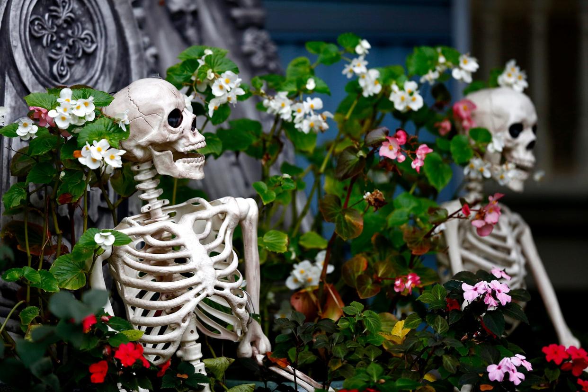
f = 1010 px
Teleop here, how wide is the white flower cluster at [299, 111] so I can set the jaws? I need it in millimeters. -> 80mm
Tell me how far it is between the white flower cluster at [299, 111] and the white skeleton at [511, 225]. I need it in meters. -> 0.31m
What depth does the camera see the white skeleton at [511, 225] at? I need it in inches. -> 50in
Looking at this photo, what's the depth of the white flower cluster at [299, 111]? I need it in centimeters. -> 117cm
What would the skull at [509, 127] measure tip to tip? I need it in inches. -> 5in
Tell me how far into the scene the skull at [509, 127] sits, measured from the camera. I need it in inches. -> 49in
